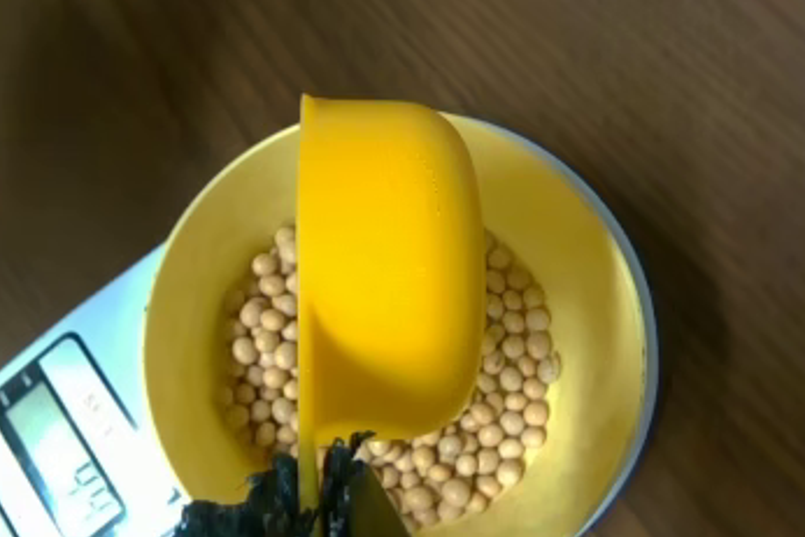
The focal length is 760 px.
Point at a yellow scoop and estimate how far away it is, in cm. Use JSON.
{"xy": [385, 196], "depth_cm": 11.6}
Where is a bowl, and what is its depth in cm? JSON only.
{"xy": [545, 215], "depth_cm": 19.4}
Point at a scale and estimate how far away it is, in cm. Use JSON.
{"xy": [54, 449], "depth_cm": 25.2}
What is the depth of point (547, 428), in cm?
20.3
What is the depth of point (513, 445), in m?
0.204
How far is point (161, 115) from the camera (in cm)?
30.3
